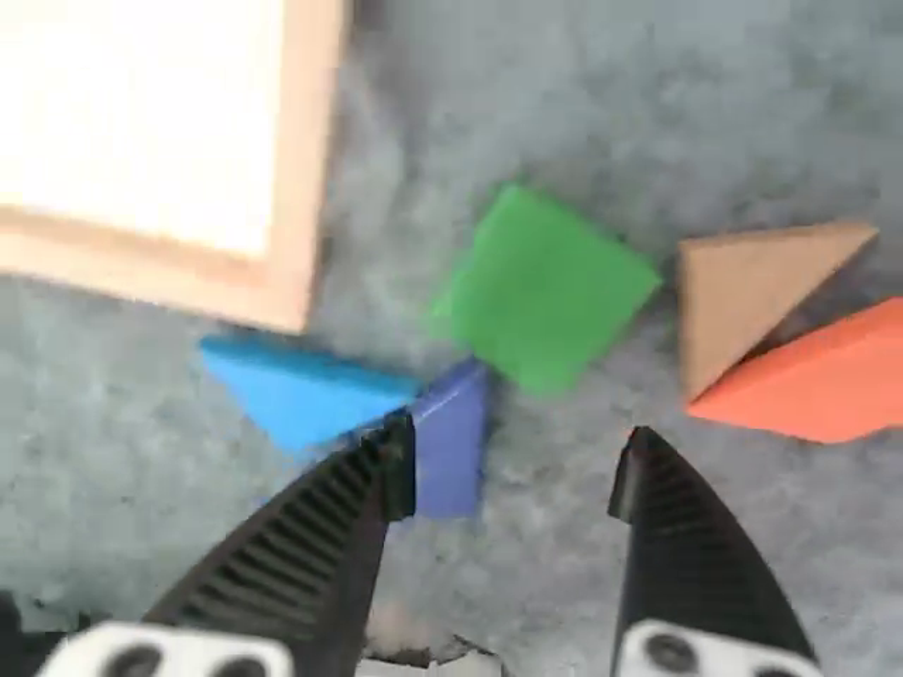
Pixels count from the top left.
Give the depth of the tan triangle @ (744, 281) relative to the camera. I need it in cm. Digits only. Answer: 12.3
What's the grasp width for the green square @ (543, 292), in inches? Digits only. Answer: 1.4
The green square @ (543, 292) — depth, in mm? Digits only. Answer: 125
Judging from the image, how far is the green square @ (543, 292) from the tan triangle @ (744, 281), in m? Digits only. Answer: 0.038
